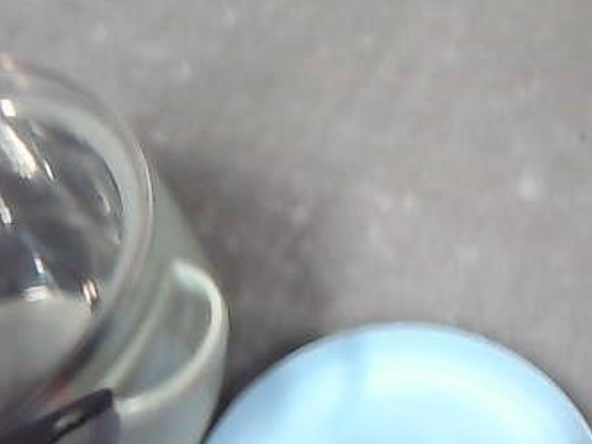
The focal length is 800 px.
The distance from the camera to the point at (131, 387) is 0.322 m.
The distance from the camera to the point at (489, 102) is 0.535 m.
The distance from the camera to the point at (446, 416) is 0.399 m.
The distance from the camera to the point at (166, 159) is 0.555 m.
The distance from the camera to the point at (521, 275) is 0.445 m.
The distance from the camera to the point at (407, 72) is 0.567 m.
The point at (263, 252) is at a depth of 0.491 m.
